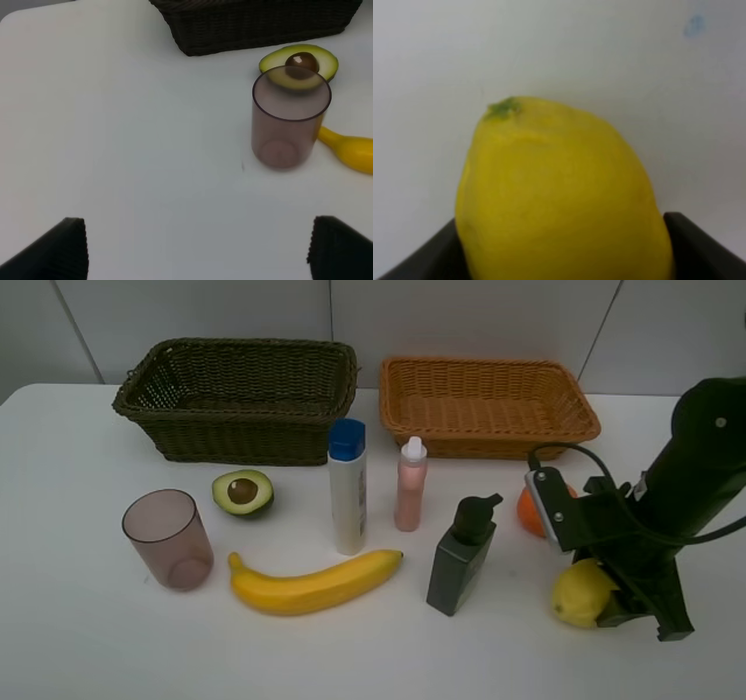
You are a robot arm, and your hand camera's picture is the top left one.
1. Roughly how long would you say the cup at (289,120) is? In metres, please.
Around 0.104 m
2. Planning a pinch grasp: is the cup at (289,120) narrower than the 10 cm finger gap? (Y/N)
Y
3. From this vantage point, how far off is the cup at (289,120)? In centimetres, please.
Around 29.5 cm
